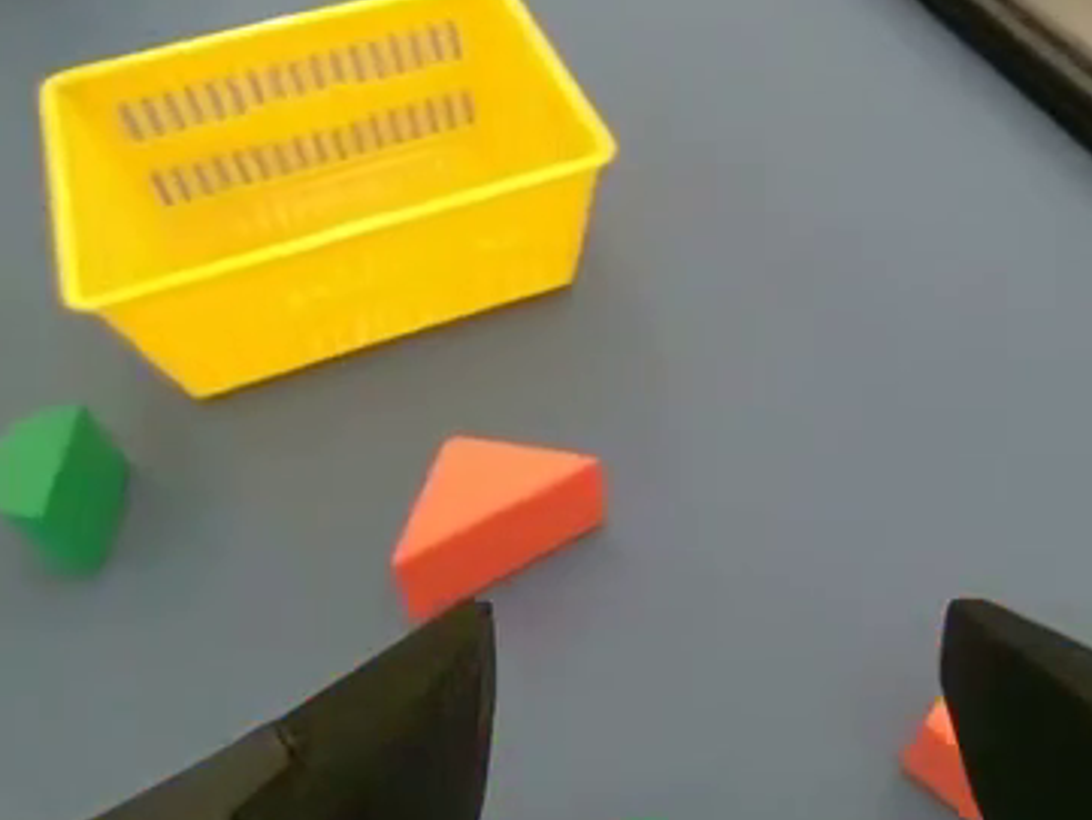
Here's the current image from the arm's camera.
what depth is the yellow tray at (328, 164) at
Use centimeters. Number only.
34.9
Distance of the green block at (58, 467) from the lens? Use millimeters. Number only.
249
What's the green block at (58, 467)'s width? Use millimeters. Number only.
38
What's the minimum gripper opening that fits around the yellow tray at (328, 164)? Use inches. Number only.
5.9
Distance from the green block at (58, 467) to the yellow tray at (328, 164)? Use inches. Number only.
6.0
